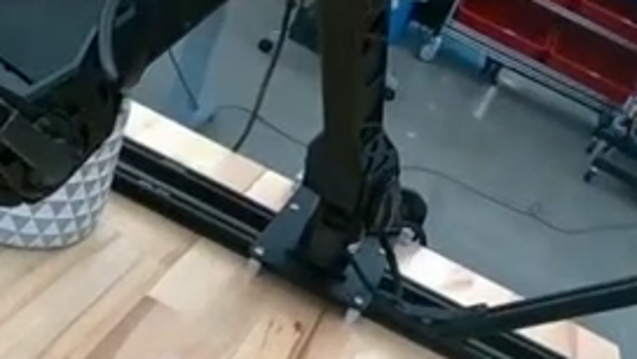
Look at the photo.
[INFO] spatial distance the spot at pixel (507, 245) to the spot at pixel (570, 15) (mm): 1997
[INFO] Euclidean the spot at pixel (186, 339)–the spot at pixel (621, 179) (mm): 3975
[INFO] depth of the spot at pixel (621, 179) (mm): 4164
